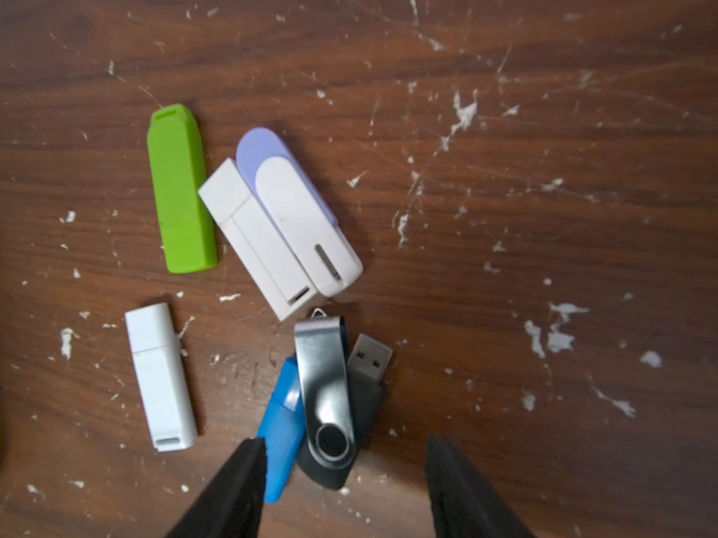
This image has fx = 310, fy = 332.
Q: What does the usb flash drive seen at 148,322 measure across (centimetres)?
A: 2cm.
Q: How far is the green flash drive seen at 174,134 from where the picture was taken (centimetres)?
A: 12cm.
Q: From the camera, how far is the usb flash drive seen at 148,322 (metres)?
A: 0.13m.
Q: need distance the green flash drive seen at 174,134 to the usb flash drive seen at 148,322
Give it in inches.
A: 3in.
